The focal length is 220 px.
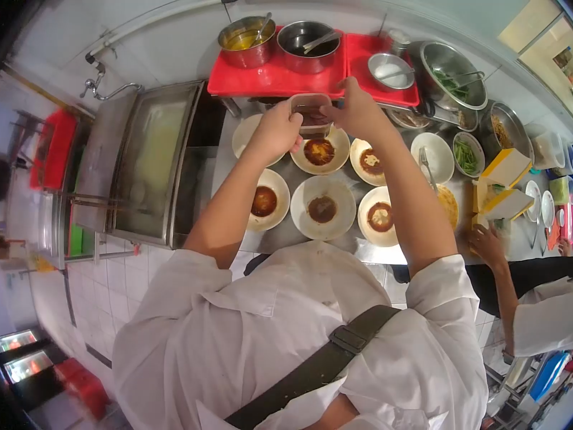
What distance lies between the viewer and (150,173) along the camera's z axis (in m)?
0.646

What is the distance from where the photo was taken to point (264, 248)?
632mm

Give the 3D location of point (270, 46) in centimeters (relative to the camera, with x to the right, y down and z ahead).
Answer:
(-4.7, -42.2, 43.4)

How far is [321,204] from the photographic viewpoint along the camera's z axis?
0.557 metres

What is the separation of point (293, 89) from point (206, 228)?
0.385 m

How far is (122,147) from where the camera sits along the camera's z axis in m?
0.664

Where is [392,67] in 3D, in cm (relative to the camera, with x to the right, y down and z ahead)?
(26.5, -37.8, 42.3)

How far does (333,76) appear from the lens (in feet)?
1.456

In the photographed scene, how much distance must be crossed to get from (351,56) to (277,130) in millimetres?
328

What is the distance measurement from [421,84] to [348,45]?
21.0cm

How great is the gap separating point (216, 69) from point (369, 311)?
57.8cm

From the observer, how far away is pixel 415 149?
1.799 feet

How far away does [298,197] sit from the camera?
54.4 centimetres

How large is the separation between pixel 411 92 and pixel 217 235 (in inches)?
20.34

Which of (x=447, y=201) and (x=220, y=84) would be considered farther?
(x=447, y=201)

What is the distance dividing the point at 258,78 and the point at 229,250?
0.454 metres

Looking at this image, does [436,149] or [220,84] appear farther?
[436,149]

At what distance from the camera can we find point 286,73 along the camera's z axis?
48.3 centimetres

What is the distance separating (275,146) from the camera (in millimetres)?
340

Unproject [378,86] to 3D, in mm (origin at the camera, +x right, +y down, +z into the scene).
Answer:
(214, -308, 427)
